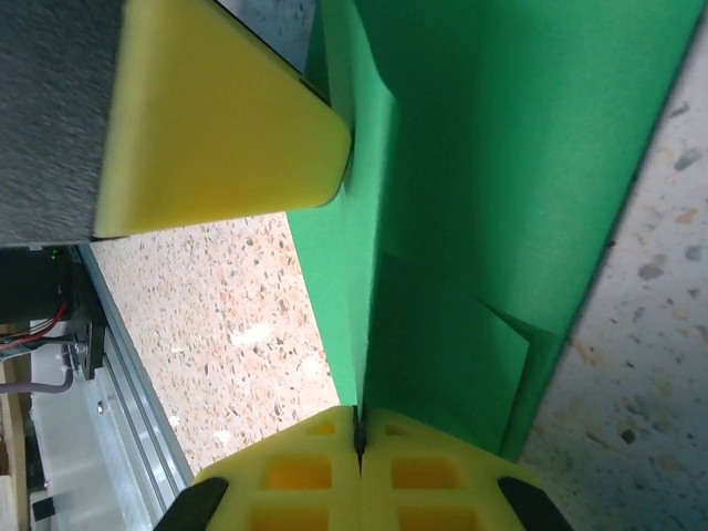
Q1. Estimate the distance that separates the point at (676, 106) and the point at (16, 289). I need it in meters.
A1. 0.431 meters

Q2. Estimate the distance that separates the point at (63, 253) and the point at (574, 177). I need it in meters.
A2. 0.428 meters

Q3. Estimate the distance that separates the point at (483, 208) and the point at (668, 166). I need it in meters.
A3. 0.030 meters

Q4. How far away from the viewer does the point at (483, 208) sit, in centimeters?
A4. 8.3 centimeters

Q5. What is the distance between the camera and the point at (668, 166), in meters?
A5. 0.064 meters

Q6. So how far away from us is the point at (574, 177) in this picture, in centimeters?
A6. 7.1 centimeters

